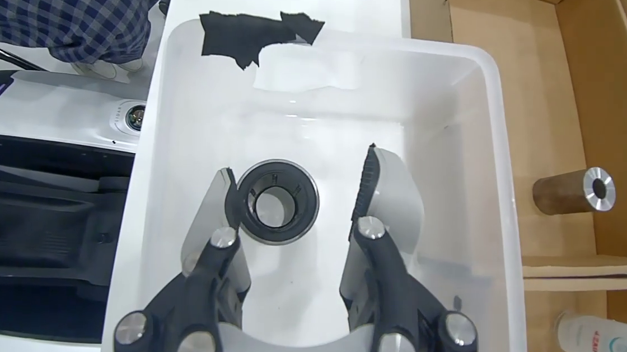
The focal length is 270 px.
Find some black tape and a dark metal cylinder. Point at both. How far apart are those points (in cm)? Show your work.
Black tape: at (239, 37), depth ≈ 15.0 cm
Dark metal cylinder: at (583, 191), depth ≈ 20.7 cm
Gap across the image ≈ 28.6 cm
Depth gap = 20.7 - 15.0 = 5.7 cm
Straight-line distance = √(gap across the image² + depth gap²) = √(28.6² + 5.7²) = 29.2 cm
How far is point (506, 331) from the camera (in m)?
0.13
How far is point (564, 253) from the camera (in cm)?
24.8
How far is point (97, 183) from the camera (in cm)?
53.4
